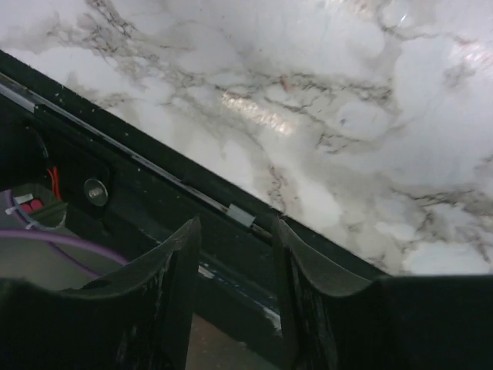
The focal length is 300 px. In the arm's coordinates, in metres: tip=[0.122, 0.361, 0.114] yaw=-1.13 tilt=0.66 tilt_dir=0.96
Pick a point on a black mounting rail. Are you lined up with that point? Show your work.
Black mounting rail: pixel (115, 177)
Where the gripper would land if lowered straight down: (286, 174)
Gap right in the image ≈ -0.174 m
Gap up in the image ≈ -0.018 m
Image right, in the arm's axes = (cos(yaw), sin(yaw)) = (cos(-1.13), sin(-1.13)) = (0.427, -0.904)
Image up, in the arm's axes = (-sin(yaw), cos(yaw)) = (0.904, 0.427)
Move = gap right · image right + gap up · image up = -0.174 · (0.427, -0.904) + (-0.018) · (0.904, 0.427) = (-0.091, 0.150) m
New position = tip + move = (0.122, 0.361) + (-0.091, 0.150) = (0.031, 0.511) m
Distance to move = √((-0.091)² + 0.150²) = 0.175 m
Lined up (within 0.02 m)? 0.175 ≥ 0.02, so no
